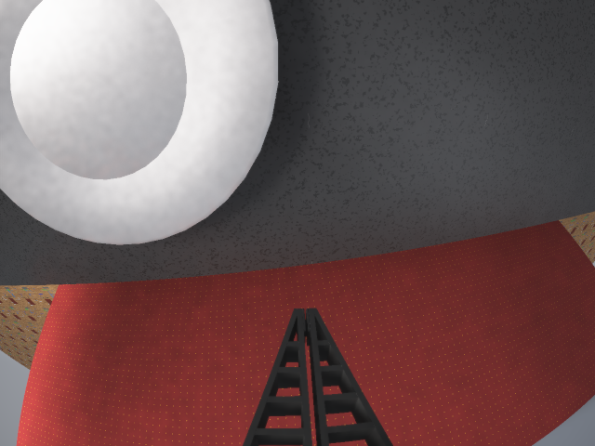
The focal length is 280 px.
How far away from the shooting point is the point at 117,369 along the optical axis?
466 mm

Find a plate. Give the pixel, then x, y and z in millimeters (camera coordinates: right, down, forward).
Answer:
(132, 111), at (-107, -72, 151)

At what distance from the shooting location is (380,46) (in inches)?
5.83

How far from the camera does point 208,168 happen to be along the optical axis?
0.585 feet

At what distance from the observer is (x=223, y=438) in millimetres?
383

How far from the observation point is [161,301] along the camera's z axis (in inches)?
23.59

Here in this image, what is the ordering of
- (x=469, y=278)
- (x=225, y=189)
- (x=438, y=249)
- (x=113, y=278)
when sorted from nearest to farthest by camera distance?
(x=225, y=189) < (x=113, y=278) < (x=469, y=278) < (x=438, y=249)

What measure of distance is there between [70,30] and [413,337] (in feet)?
2.15

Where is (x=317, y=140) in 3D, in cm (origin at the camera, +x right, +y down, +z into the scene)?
(1.4, -5.7, 19.1)

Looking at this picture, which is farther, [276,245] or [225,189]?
[276,245]

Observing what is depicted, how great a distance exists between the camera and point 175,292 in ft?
2.03

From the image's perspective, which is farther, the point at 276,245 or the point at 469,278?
the point at 469,278

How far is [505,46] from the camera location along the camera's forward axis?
0.472 ft

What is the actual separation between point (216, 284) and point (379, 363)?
40.1 cm

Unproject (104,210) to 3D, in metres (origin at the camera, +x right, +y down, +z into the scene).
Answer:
(-0.154, -0.010, 0.190)

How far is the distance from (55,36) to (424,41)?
239 millimetres

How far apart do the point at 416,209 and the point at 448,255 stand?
509 mm

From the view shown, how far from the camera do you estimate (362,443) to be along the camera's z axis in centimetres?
36.9
